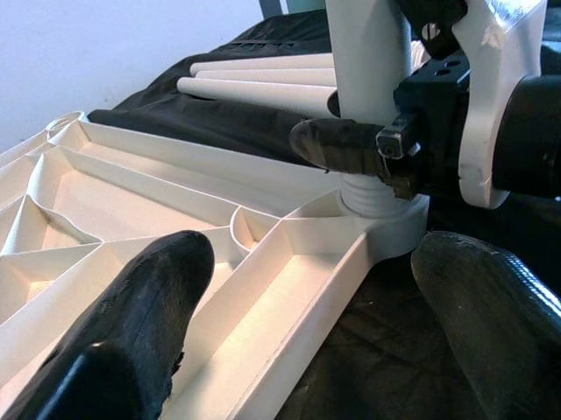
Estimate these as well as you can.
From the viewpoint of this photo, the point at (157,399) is 2.7 in away.
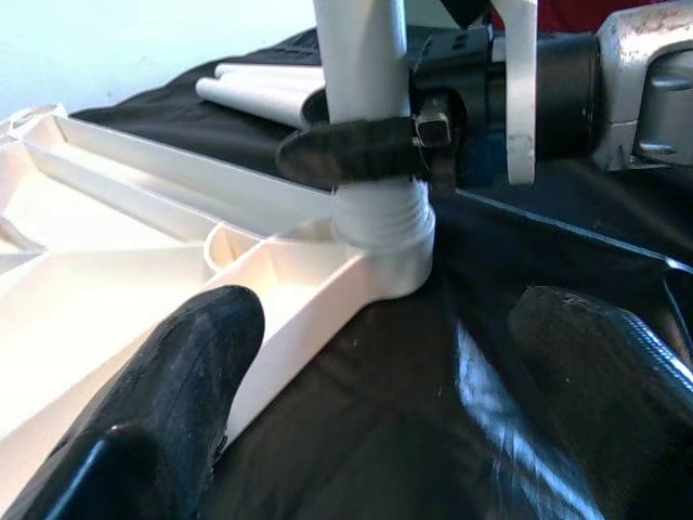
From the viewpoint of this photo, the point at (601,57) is 6.5 in away.
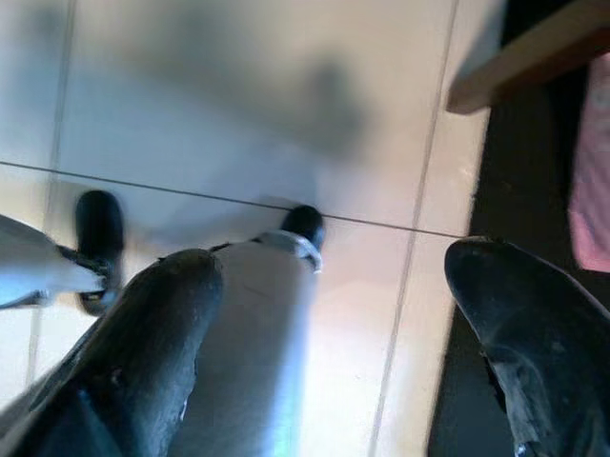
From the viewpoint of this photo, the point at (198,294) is 3.3 in away.
